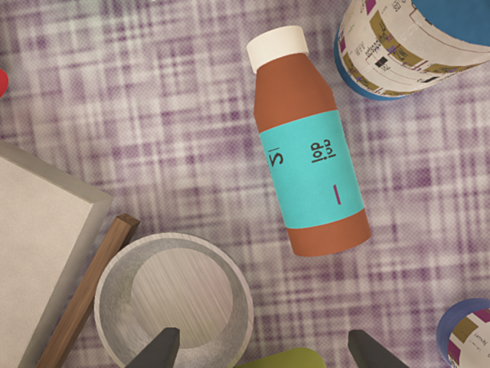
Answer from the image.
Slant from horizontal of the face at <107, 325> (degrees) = 77
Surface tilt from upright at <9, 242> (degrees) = 90
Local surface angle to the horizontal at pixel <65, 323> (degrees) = 0
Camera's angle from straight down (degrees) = 6
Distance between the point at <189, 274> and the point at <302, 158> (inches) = 4.0
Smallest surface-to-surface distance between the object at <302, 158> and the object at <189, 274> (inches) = 1.2
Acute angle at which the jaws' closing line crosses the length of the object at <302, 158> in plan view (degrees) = 73
